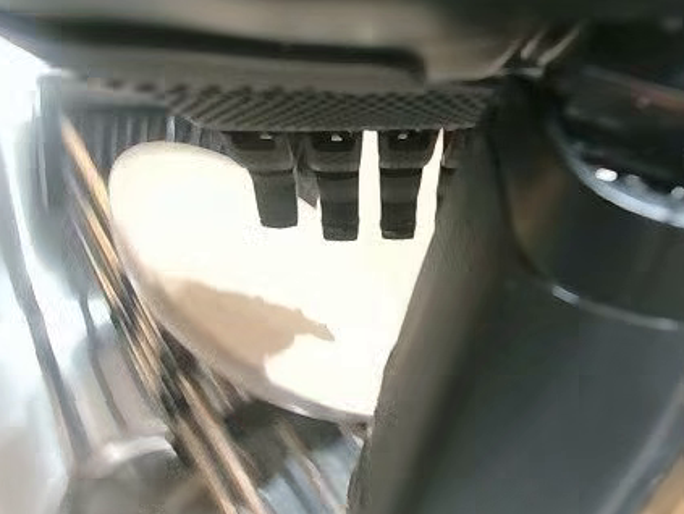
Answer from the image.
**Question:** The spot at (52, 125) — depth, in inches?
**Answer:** 12.9 in.

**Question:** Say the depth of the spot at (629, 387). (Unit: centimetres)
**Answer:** Around 5.8 cm.

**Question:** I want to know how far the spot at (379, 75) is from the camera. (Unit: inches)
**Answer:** 2.5 in.

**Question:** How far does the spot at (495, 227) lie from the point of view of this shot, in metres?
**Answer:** 0.057 m, roughly.

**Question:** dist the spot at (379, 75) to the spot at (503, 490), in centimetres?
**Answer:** I'd say 6.1 cm.

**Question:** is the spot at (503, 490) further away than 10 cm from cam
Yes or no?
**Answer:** no

